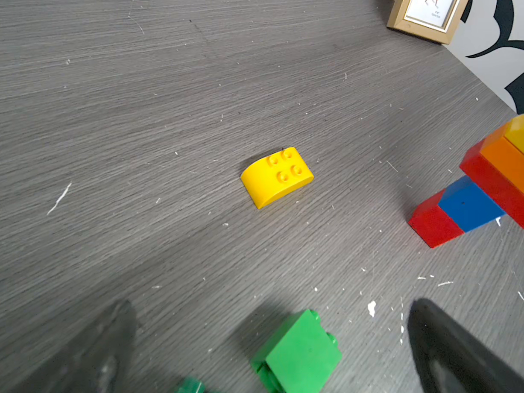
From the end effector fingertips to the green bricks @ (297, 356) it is 8.8cm.
